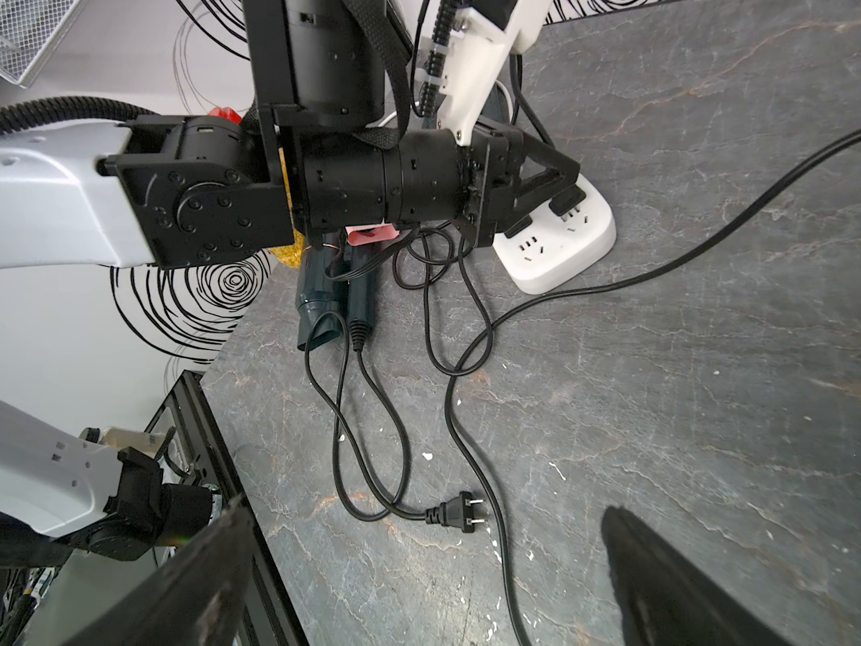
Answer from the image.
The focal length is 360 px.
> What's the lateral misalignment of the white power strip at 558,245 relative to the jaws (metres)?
Right 0.111 m.
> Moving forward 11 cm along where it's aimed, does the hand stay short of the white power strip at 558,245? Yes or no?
Yes.
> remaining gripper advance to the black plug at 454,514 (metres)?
0.129 m.
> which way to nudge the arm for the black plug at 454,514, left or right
Right.
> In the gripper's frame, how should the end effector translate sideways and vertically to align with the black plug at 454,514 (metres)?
Right 0.020 m / down 0.167 m.
